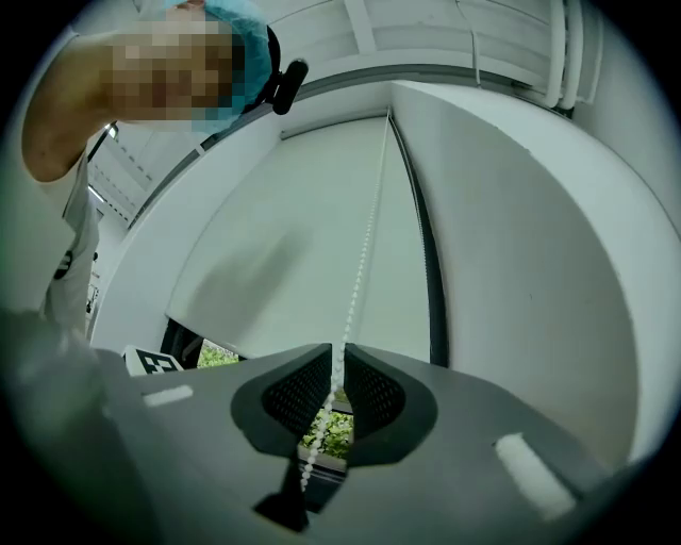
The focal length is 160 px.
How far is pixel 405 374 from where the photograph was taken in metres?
0.07

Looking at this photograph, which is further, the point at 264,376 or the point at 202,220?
the point at 202,220

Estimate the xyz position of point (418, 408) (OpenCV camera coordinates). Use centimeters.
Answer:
(2.7, 4.9, 4.3)

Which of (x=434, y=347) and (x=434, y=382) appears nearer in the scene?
(x=434, y=382)

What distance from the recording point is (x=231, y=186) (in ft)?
2.06

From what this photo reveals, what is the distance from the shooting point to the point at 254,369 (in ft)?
0.20

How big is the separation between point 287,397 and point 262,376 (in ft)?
0.06

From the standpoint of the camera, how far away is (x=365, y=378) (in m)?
0.08

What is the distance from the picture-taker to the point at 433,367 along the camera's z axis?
67 mm

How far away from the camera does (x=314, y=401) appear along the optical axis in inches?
3.27

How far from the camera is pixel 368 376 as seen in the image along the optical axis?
76mm

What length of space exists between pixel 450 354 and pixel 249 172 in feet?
3.31

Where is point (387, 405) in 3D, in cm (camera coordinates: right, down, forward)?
(2.1, 6.4, 6.0)

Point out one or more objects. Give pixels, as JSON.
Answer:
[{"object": "blind", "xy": [298, 234]}, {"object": "chain", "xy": [356, 277]}]

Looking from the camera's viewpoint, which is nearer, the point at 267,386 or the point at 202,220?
the point at 267,386

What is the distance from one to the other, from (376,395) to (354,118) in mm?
1205

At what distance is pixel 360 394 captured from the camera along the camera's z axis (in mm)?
82

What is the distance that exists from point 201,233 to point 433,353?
797 mm
